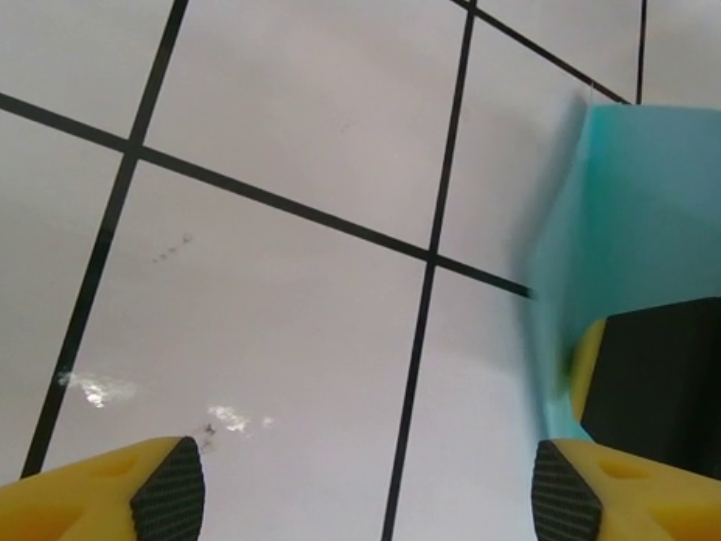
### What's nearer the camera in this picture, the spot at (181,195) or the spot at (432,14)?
The spot at (181,195)

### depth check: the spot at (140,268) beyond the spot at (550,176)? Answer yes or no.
No

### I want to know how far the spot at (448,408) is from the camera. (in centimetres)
About 20.3 centimetres

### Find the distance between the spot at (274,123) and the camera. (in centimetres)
About 18.2 centimetres

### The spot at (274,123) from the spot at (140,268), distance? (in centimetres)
About 5.8 centimetres

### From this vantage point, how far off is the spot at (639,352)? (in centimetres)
About 18.0 centimetres

